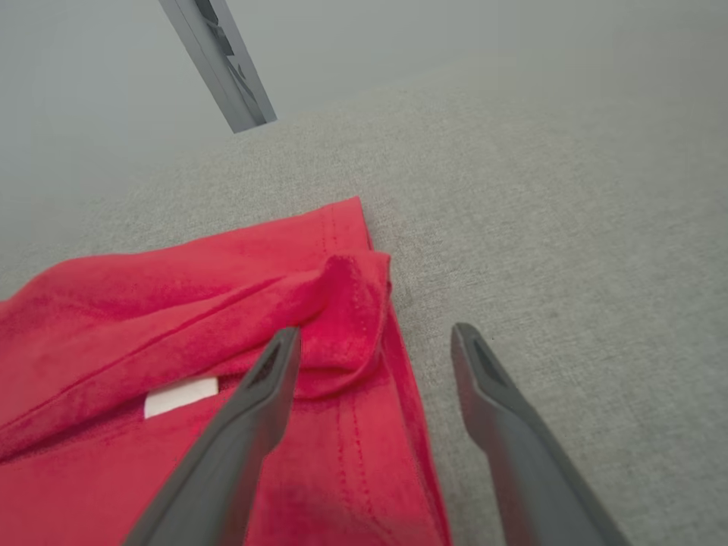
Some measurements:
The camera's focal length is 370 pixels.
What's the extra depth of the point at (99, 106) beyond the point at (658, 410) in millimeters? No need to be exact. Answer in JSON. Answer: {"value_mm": 423}
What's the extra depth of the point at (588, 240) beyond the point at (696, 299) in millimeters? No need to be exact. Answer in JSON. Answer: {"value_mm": 25}
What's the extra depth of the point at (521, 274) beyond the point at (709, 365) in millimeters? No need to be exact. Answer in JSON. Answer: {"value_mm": 35}
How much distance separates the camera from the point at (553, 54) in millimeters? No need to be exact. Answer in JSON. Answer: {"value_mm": 245}
